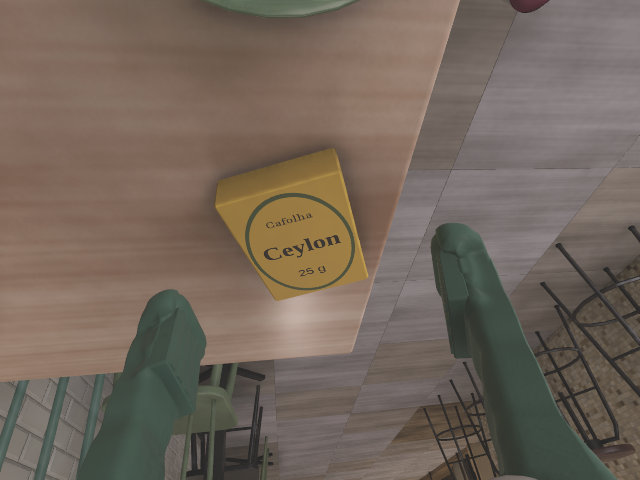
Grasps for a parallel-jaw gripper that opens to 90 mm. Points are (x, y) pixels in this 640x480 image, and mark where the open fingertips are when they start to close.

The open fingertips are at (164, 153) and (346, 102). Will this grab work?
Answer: No

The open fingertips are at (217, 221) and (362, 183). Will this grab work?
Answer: Yes

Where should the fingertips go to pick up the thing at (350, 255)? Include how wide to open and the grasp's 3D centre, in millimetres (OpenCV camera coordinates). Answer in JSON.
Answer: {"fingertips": [[230, 246], [372, 207]], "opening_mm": 83, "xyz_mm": [-11, -7, 196]}

